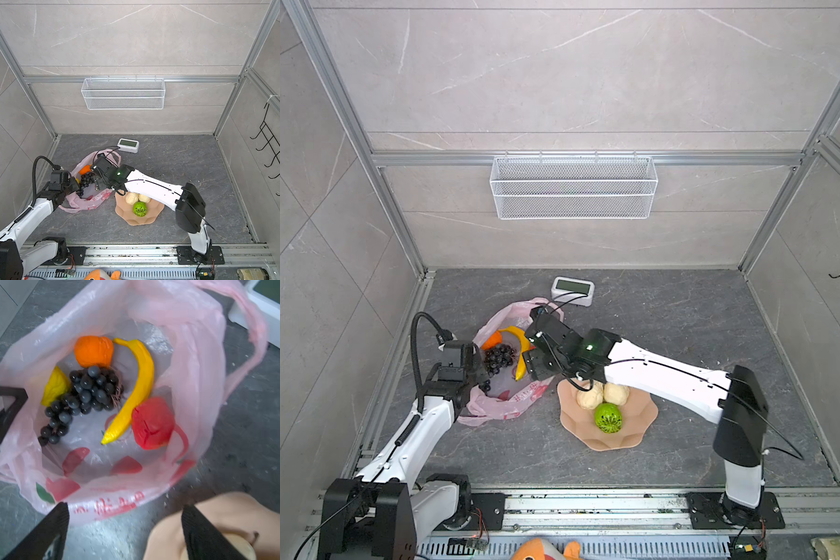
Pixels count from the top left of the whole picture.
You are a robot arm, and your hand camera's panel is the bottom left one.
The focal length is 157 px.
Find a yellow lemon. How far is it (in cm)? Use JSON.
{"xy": [55, 386], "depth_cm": 26.1}
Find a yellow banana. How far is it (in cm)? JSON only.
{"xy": [142, 381], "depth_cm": 26.1}
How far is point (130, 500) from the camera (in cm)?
17.5
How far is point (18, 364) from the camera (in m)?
0.187
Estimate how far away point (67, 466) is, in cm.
27.7
